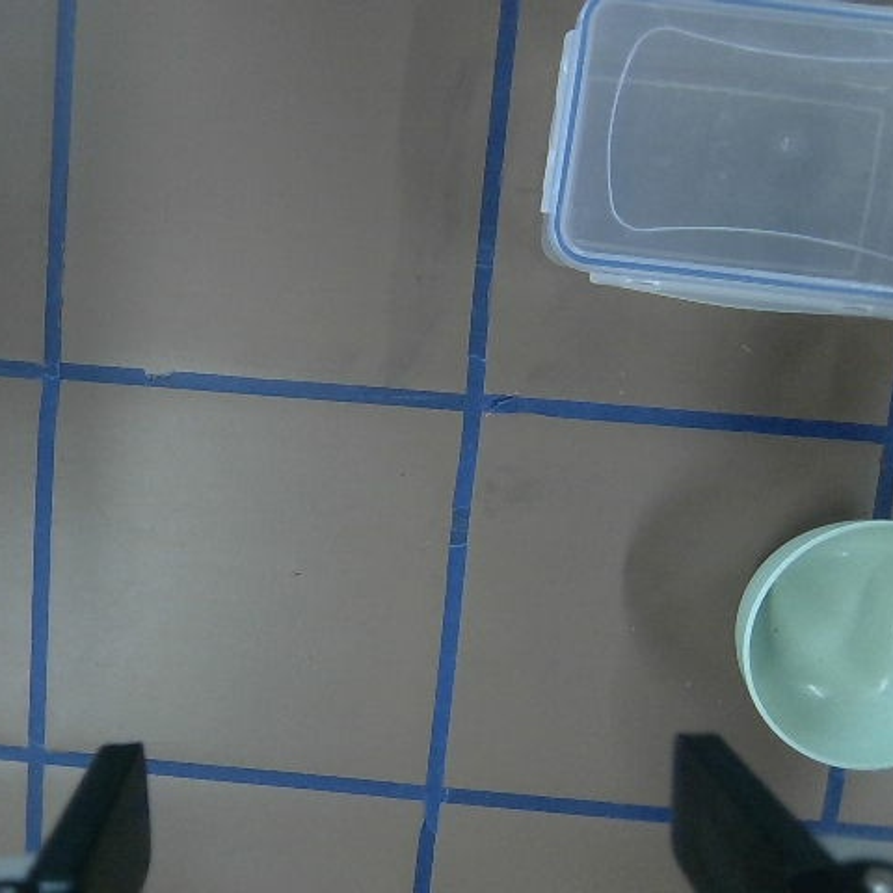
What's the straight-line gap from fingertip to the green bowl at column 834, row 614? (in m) 0.432
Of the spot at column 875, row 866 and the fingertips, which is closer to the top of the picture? the fingertips
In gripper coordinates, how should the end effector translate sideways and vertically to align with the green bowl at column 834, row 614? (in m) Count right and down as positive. (0.270, 0.075)
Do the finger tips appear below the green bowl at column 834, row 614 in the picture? yes
